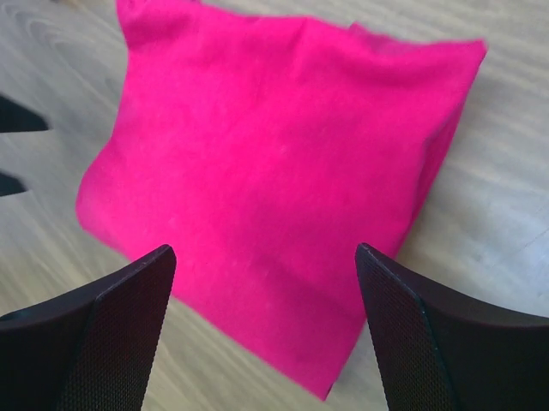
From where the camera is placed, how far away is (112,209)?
263mm

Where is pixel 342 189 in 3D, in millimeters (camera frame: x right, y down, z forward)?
(39, -10, 199)

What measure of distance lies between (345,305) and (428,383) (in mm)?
109

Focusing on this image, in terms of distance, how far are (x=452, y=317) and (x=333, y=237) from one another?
0.126 m

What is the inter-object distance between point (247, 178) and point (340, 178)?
0.064 meters

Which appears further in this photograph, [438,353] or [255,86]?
[255,86]

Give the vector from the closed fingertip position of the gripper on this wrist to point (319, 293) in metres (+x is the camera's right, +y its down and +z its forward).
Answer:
(0.031, 0.030, 0.045)

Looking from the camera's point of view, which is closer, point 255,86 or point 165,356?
point 255,86

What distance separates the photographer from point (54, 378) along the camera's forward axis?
70 mm

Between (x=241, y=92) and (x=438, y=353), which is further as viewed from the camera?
(x=241, y=92)

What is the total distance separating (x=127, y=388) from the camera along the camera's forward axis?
10.3 centimetres

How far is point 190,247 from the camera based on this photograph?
0.233 metres

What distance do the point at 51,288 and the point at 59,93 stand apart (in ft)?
0.678

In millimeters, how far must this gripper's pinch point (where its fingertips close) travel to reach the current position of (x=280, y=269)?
59

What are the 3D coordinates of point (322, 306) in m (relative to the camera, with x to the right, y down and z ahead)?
(0.026, 0.057, 0.193)

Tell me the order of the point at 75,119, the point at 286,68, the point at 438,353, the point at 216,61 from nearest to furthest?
the point at 438,353, the point at 286,68, the point at 216,61, the point at 75,119

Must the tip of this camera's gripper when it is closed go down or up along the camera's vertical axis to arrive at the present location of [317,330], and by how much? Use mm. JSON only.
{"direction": "down", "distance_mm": 52}

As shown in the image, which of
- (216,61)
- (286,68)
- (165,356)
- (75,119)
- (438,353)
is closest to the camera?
(438,353)

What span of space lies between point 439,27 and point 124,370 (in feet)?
0.747

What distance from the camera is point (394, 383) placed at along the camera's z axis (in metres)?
0.104

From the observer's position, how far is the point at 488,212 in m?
0.182

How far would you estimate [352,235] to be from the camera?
0.192 m

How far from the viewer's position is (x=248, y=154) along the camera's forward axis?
23.0 centimetres

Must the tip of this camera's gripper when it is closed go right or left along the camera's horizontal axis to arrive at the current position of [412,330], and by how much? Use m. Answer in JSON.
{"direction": "right", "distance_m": 0.042}

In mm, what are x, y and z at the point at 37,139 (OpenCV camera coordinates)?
(-265, -75, 368)

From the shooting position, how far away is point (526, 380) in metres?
0.052

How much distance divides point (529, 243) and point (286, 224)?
0.131 meters
